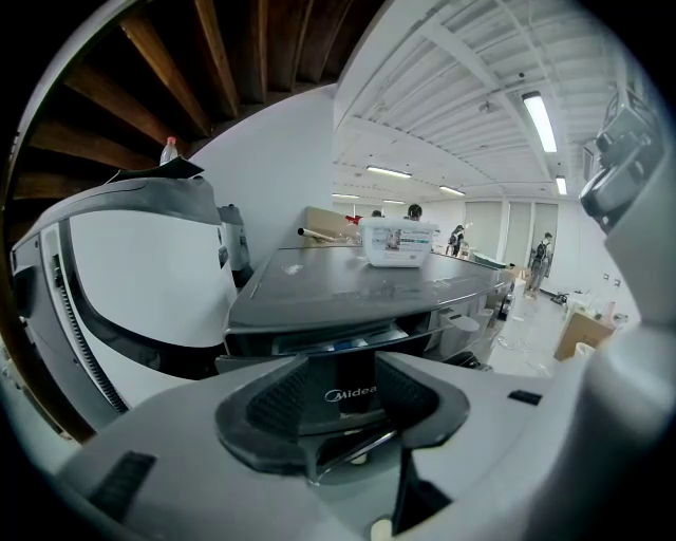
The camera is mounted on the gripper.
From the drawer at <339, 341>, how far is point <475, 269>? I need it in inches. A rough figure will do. 15
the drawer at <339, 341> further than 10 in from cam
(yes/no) no
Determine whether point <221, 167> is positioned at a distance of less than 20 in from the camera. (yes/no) no
